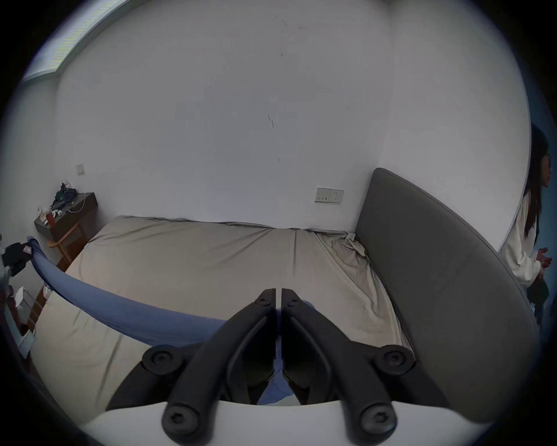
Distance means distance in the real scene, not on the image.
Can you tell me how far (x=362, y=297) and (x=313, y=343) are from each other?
0.773 metres

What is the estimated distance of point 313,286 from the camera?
715 mm

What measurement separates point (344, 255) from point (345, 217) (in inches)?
11.36

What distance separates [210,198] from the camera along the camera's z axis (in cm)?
97.4

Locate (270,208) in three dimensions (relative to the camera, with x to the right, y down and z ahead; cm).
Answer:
(-4.8, -9.2, 103.3)

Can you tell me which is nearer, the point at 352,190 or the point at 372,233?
the point at 372,233

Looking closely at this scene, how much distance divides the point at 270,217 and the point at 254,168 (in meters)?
0.332

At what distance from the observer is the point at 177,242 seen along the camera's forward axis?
2.811 feet

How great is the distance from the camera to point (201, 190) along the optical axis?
3.089 ft

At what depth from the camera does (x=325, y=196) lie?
0.997m

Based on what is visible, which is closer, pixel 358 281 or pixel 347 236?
pixel 358 281

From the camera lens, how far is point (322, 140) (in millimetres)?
810

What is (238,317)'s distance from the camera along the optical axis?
7.6 centimetres

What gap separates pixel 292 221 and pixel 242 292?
0.582m

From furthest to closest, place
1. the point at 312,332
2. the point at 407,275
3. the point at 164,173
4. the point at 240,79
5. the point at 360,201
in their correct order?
the point at 360,201
the point at 164,173
the point at 240,79
the point at 407,275
the point at 312,332

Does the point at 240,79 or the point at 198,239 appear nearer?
the point at 240,79

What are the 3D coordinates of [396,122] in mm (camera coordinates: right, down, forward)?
(681, -585, 673)

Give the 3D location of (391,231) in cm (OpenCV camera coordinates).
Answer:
(56.8, 4.2, 70.2)

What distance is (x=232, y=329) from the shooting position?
6.5cm

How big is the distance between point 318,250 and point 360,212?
422mm

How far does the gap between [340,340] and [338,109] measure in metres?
0.978

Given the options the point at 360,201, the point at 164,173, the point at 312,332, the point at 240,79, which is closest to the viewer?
the point at 312,332

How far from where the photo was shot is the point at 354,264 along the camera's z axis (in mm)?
855
